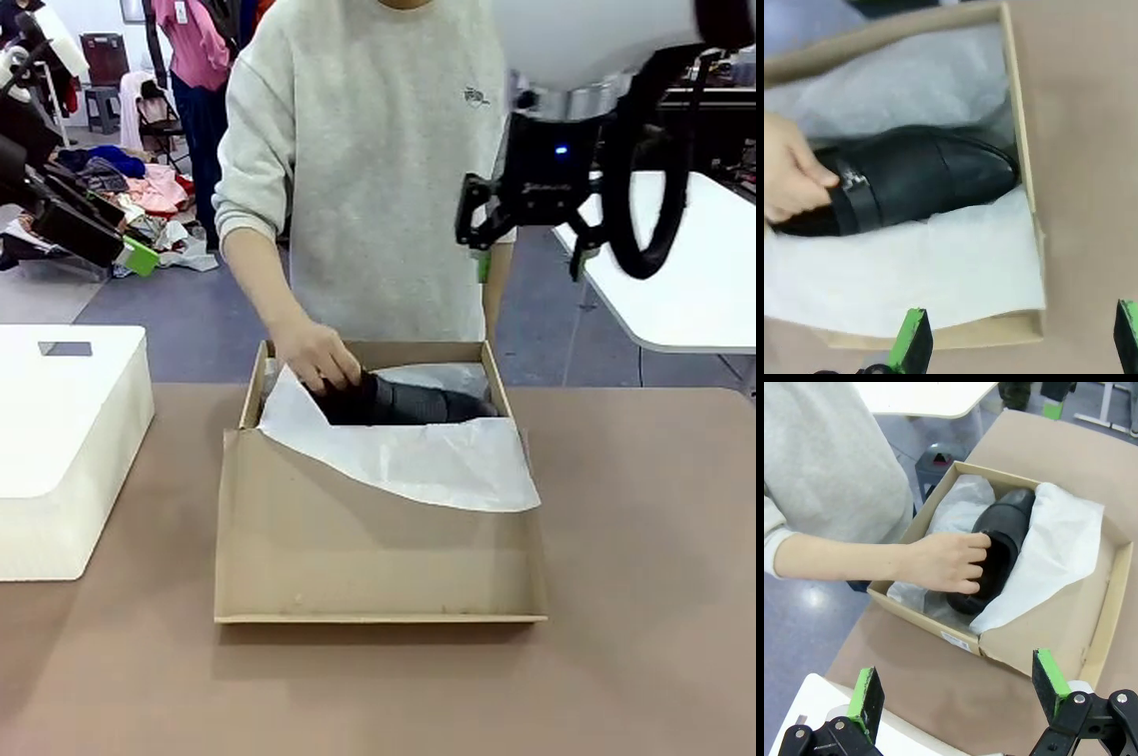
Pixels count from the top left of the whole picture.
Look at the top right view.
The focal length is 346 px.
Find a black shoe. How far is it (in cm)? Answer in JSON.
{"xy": [928, 172], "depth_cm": 32.6}
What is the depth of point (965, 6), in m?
0.306
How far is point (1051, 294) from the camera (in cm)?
48.2
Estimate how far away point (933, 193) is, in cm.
33.5
